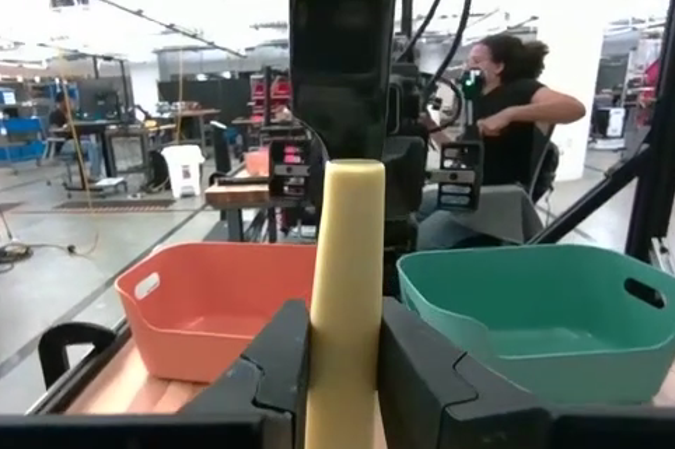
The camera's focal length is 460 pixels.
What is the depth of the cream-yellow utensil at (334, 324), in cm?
9.2
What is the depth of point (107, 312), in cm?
272.8
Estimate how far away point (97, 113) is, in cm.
536.2
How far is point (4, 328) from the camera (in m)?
2.603
